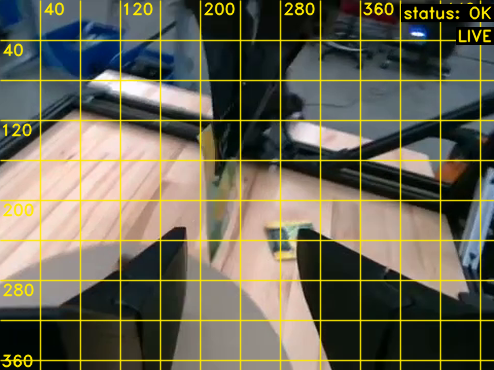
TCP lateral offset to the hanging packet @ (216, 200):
0.4 inches to the left
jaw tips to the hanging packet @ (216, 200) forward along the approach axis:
2.0 inches
